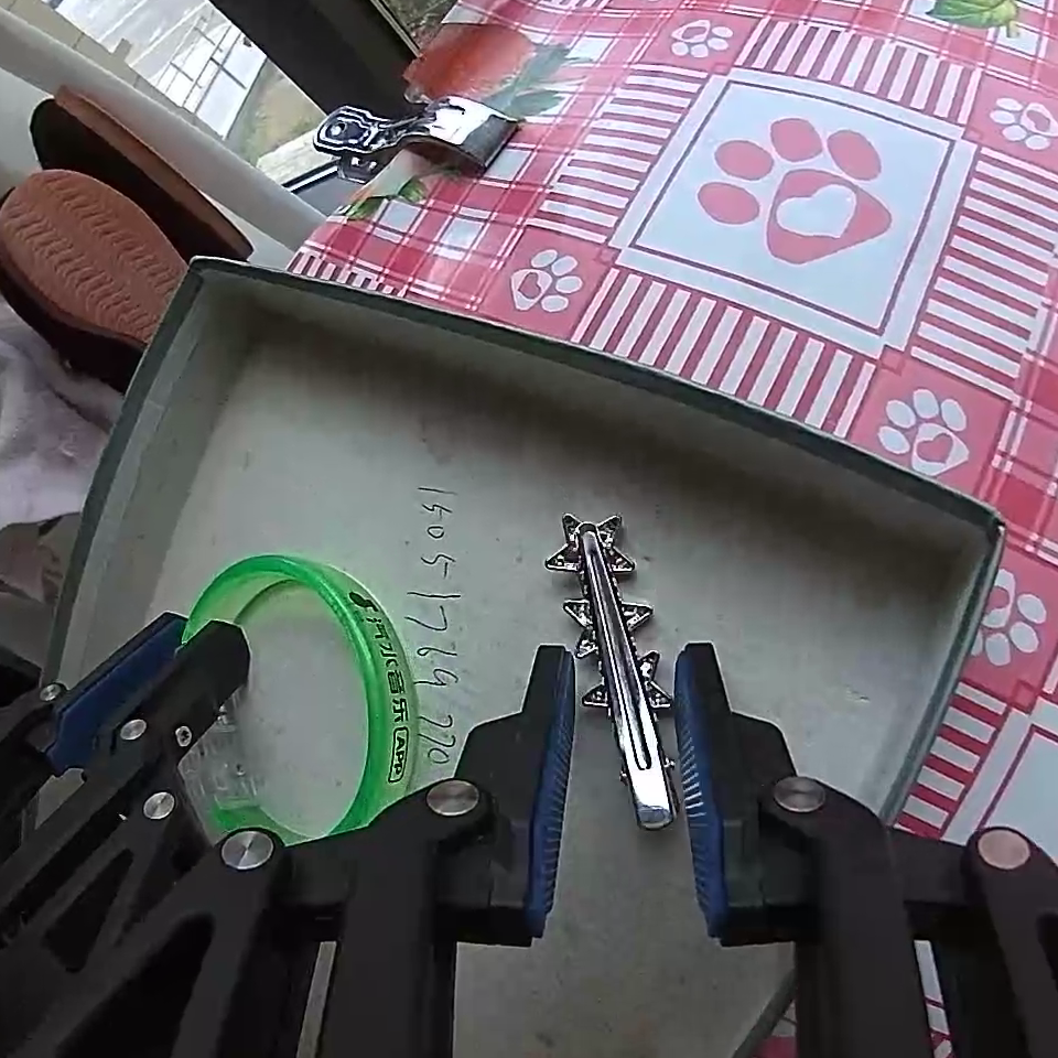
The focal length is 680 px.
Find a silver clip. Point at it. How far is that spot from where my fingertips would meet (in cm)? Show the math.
Where the fingertips would meet: pixel (624, 684), depth ~ 12.9 cm
Silver clip: pixel (627, 688), depth ~ 12.4 cm
Ahead = object depth - fingertip depth = 12.4 - 12.9 = -0.5 cm
Right of the fingertips ~ 0.1 cm
Down from the fingertips ~ -0.1 cm
Straight-line distance = sqrt(ahead**2 + right**2 + down**2) = sqrt((-0.5)**2 + 0.1**2 + (-0.1)**2) = 0.5 cm
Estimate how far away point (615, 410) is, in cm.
12.8
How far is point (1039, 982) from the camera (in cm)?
4.3
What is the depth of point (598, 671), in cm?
13.3
